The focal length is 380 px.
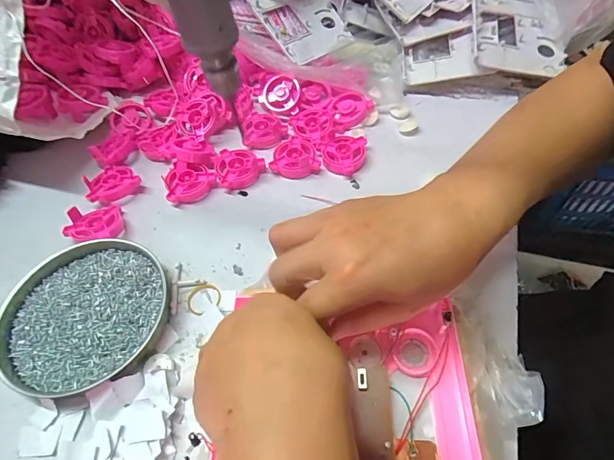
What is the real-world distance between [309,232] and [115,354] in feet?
0.66

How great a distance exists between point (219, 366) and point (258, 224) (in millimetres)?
212

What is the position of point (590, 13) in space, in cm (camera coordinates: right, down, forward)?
(34.5, -26.4, 46.1)

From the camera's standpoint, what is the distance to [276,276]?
0.23 metres

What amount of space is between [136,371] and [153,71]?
0.38m

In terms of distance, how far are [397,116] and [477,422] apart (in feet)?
1.12

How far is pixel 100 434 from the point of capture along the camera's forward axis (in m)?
0.28

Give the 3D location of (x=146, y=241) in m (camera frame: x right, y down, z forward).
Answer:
(-0.161, 0.012, 0.380)

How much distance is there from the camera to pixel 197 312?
0.33 meters

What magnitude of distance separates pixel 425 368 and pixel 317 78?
344 mm

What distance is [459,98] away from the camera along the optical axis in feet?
1.55

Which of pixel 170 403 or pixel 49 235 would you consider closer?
pixel 170 403

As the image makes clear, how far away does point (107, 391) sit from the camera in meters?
0.28

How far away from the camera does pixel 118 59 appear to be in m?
0.47

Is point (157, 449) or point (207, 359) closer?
point (207, 359)

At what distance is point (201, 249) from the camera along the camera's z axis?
1.209 ft

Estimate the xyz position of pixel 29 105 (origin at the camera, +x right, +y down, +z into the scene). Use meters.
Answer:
(-0.326, -0.147, 0.446)

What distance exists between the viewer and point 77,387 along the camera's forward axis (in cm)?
29.1

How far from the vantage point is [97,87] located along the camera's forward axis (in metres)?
0.48

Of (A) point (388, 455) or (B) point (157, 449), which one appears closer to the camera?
(A) point (388, 455)

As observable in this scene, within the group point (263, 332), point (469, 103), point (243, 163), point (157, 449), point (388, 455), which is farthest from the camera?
point (469, 103)

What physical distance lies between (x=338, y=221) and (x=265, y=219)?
17.3 cm

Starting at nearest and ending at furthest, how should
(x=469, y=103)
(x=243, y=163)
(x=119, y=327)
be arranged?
(x=119, y=327) < (x=243, y=163) < (x=469, y=103)
